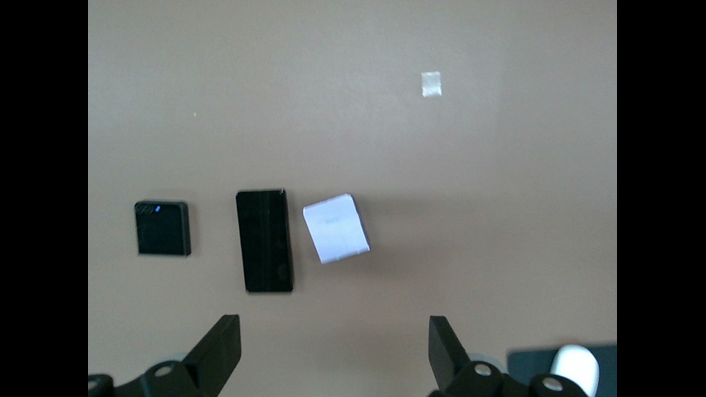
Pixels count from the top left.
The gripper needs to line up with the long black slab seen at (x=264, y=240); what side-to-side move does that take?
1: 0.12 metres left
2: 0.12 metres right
1

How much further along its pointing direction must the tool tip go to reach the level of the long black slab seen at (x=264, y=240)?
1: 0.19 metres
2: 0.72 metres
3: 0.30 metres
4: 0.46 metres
3

